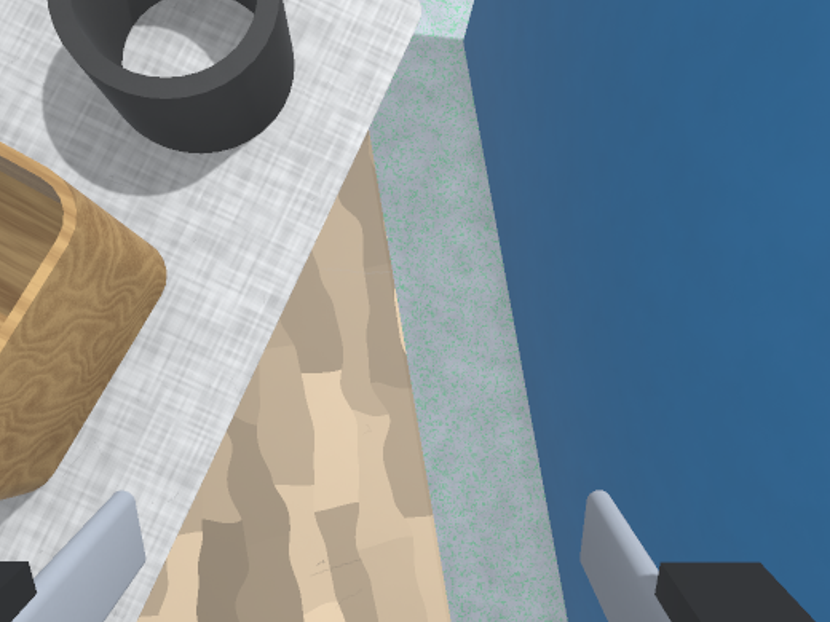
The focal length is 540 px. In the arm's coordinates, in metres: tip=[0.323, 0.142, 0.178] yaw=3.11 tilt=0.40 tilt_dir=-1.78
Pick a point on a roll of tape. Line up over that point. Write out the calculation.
Roll of tape: pixel (187, 102)
Spot straight below the gripper: (363, 458)
Offset right in the image ≈ -0.075 m
Offset up in the image ≈ 0.152 m
Image right, in the arm's axes = (cos(yaw), sin(yaw)) = (cos(3.11), sin(3.11)) = (-1.000, 0.032)
Image up, in the arm's axes = (-sin(yaw), cos(yaw)) = (-0.032, -1.000)
Move = offset right × image right + offset up × image up = -0.075 × (-1.000, 0.032) + 0.152 × (-0.032, -1.000) = (0.070, -0.154) m
New position = tip + move = (0.323, 0.142) + (0.070, -0.154) = (0.393, -0.012) m
Length of the move = √(0.070² + (-0.154)²) = 0.169 m
Lined up already (within 0.02 m)? 0.169 ≥ 0.02, so no
